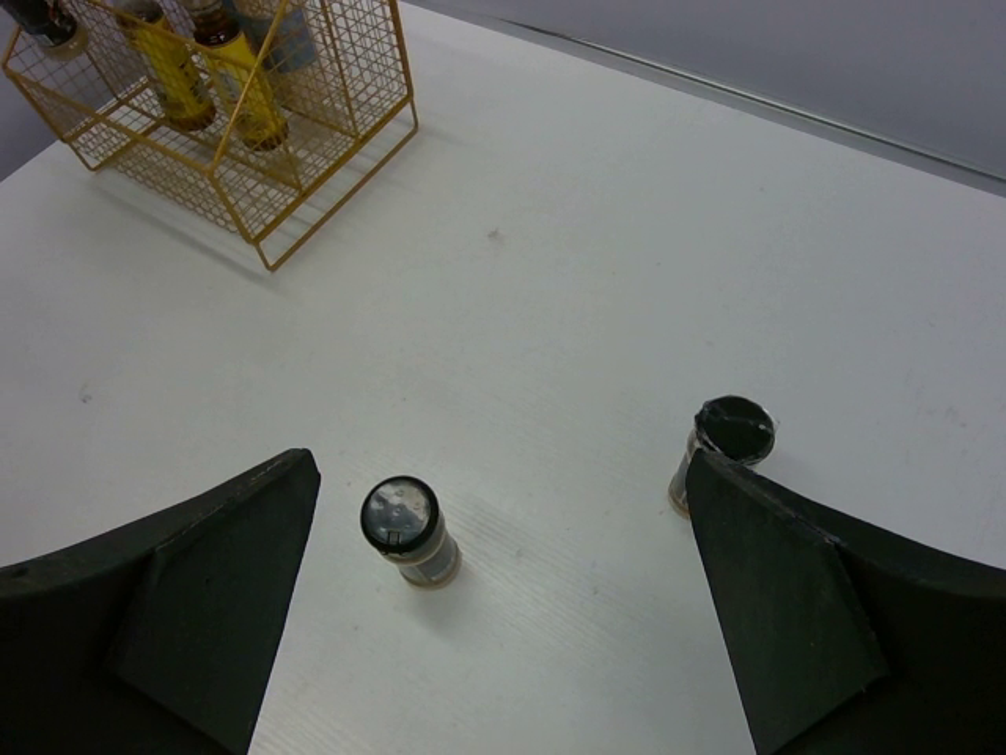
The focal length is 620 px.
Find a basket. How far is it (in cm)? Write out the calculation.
Location: (319, 85)
Edge pixels: (57, 135), (411, 135)
Apparent size = 411 − 57 = 354 px
True size ≈ 32.9 cm
Distance = focal length × true size ÷ apparent size = 620 × 32.9 ÷ 354 = 57.6 cm
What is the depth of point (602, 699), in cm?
35.6
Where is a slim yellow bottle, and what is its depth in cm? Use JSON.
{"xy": [263, 129], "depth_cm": 54.8}
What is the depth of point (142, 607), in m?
0.08
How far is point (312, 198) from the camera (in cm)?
57.5
